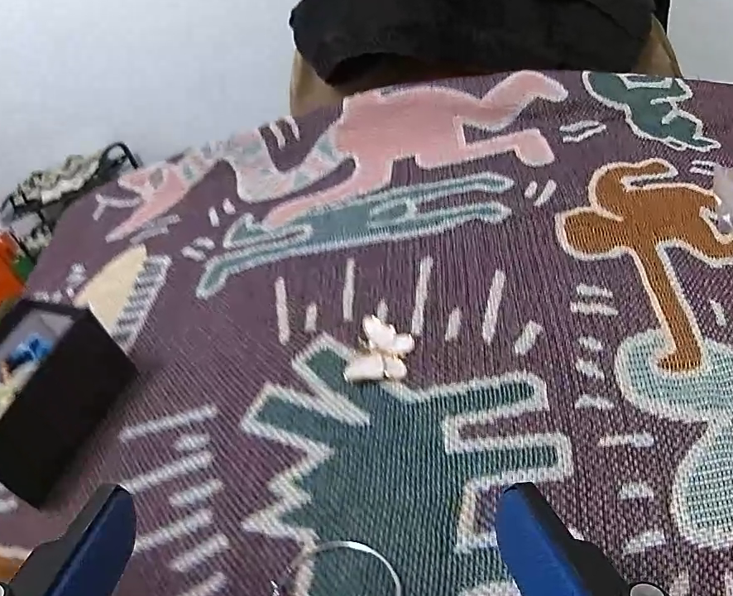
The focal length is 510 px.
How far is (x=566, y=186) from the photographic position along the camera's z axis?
331mm

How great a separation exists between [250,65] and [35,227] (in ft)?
3.76

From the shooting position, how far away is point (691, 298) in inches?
9.25

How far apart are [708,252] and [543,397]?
149mm

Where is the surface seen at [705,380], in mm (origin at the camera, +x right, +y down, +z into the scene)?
(161, 33, 200)

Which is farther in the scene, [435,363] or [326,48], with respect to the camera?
[326,48]

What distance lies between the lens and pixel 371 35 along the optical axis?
1.866 feet

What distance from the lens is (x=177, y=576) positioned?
193mm

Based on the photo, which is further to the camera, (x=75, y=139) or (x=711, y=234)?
(x=75, y=139)

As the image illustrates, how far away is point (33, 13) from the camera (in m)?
1.38

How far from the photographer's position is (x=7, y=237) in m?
1.96

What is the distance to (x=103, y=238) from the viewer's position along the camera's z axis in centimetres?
48.2

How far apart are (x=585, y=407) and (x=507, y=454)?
1.67 inches

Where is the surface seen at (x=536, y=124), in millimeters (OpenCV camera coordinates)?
(147, -150, 404)

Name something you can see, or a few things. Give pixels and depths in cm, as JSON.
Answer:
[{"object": "small white butterfly clip", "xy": [380, 355], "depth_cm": 25.6}]

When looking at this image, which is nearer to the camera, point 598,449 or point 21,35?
point 598,449

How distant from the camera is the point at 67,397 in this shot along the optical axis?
26.0 cm

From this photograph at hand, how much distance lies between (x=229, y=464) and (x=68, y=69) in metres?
1.93
